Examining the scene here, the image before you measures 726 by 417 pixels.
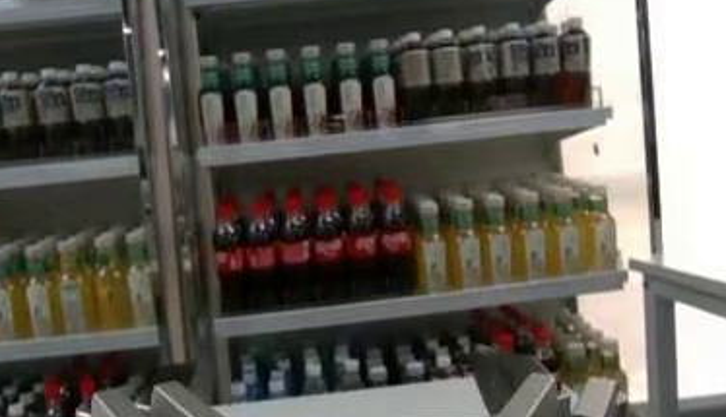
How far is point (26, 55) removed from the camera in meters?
1.51

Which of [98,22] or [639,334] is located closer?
[98,22]

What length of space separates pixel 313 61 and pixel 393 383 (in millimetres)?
709

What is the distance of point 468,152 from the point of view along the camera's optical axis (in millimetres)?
1685

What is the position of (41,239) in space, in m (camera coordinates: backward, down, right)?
(-1.437, 0.071, -0.739)

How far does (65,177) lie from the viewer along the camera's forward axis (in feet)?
4.18

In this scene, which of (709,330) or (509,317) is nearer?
(509,317)

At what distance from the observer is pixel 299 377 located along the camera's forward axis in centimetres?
141.2

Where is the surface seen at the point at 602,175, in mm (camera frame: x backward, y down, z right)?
(-1819, -90, 661)

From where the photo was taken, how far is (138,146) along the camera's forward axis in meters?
1.19

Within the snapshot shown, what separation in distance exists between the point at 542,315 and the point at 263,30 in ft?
3.15

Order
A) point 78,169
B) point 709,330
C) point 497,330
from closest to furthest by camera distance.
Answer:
point 78,169
point 497,330
point 709,330

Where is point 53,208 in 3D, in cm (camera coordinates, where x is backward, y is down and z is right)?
(-157.9, 0.0, -78.0)

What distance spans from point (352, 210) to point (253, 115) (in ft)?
0.94

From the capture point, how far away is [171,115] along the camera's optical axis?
47.66 inches

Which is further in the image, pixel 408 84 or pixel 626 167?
pixel 626 167

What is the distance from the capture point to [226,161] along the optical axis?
4.282 ft

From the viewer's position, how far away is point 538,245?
4.495 feet

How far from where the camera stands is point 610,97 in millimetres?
1839

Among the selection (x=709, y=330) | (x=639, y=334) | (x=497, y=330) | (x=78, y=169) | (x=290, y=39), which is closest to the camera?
(x=78, y=169)

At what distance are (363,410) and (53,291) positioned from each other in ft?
3.11

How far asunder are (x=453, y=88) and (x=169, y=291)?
2.344 feet

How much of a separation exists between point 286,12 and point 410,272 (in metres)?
0.65
